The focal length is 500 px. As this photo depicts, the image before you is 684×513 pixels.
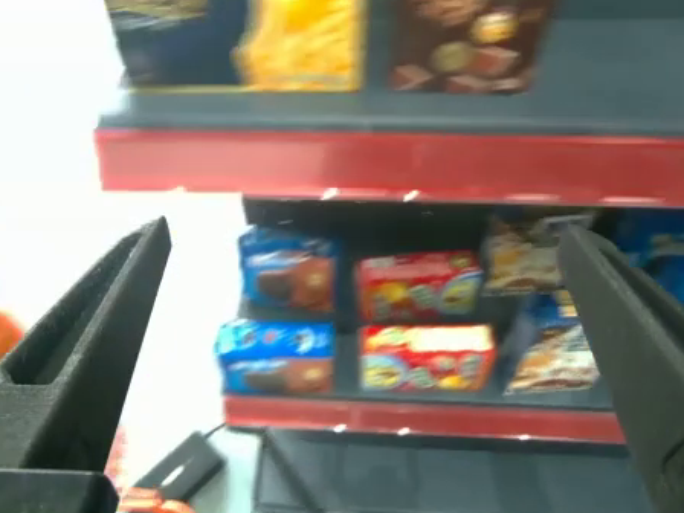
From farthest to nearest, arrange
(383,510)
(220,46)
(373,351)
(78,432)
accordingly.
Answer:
(383,510), (373,351), (220,46), (78,432)

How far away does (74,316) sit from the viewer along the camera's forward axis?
92mm

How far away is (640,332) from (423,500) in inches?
30.44

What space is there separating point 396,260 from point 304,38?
0.329m

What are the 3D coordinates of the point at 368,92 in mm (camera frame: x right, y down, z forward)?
(15, -90, 279)

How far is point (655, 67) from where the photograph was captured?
0.310 m

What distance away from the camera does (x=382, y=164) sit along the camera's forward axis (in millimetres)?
270

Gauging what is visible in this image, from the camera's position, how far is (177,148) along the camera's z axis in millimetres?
266

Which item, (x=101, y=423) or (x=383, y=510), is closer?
(x=101, y=423)

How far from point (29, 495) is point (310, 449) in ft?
2.634

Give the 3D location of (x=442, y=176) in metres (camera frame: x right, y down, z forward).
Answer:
(0.054, -0.043, 0.274)

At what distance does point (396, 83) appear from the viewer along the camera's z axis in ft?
0.907

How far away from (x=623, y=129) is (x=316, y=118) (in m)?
0.160

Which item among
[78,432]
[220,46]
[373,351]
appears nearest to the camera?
[78,432]

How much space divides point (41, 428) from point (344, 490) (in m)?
0.784

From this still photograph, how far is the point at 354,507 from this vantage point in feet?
2.488

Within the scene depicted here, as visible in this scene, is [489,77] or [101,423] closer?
[101,423]

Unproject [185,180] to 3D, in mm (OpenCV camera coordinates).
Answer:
(-87, -42, 275)

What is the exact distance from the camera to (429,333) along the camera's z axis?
1.725 ft

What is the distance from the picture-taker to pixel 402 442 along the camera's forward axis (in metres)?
0.826

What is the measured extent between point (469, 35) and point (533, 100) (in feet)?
0.173

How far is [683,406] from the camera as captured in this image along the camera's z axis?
0.080m

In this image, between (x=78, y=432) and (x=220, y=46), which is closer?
(x=78, y=432)
